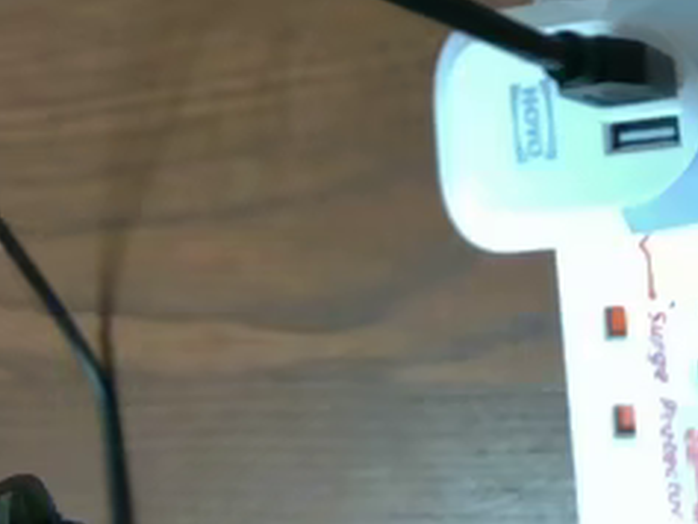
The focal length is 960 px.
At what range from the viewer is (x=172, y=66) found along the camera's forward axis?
30.1 cm

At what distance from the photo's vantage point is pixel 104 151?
1.035ft

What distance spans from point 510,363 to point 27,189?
0.571 ft

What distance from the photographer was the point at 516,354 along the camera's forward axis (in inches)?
9.90

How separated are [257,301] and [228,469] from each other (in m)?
0.051

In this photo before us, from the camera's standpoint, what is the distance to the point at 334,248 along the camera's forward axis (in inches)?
10.89

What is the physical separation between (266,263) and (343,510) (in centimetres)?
7.4

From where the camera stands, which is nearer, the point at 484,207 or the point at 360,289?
the point at 484,207

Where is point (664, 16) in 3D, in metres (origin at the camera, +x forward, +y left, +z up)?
(0.172, -0.060, 0.047)

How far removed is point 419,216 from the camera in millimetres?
263

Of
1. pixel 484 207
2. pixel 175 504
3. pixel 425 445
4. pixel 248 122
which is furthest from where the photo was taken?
pixel 175 504

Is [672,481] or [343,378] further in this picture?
[343,378]

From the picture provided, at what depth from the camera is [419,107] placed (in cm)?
26.1

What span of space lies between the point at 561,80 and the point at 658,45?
0.029 metres

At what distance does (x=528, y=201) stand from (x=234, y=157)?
0.414 feet

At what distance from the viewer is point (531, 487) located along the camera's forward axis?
0.826 feet

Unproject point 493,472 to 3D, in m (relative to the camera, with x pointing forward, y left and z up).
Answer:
(0.257, -0.039, -0.056)

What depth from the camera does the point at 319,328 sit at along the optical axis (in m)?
0.281

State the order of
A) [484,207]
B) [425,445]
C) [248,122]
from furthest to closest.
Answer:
[248,122]
[425,445]
[484,207]

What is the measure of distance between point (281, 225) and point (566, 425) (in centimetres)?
10.0

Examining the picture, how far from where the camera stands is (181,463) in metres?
0.308

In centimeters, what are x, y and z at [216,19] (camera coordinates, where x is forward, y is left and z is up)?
(29.2, 3.9, 7.3)
